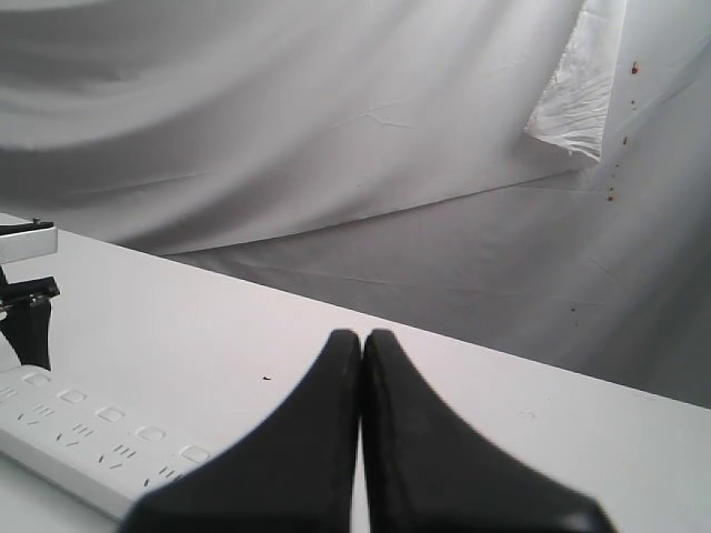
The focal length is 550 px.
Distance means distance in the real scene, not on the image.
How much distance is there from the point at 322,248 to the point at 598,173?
2.061 feet

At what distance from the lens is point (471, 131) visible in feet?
3.78

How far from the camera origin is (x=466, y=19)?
1094mm

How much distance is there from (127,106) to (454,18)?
814mm

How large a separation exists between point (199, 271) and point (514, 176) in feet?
2.23

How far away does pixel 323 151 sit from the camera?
1.26 m

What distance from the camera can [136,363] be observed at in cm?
56.2

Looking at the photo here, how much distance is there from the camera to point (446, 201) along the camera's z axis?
1.21m

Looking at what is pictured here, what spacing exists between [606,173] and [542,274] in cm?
24.3

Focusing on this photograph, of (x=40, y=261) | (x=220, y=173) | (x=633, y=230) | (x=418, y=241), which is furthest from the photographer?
(x=220, y=173)

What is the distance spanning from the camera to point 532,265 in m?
1.19

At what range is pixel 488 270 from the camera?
1.22 metres

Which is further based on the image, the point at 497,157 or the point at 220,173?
the point at 220,173

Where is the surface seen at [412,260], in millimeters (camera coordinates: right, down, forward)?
(135, 39, 1267)

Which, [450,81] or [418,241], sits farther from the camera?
[418,241]

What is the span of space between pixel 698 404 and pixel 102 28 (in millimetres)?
1564

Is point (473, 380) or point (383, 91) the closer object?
point (473, 380)

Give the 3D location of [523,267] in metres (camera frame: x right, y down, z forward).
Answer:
(0.368, 0.051, 1.196)

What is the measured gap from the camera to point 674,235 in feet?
3.56

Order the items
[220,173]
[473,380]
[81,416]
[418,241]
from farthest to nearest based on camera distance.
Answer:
[220,173] → [418,241] → [473,380] → [81,416]

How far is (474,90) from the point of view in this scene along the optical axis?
112.7cm

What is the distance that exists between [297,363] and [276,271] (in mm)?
800

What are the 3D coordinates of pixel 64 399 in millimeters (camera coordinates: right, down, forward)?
(-233, 125, 445)
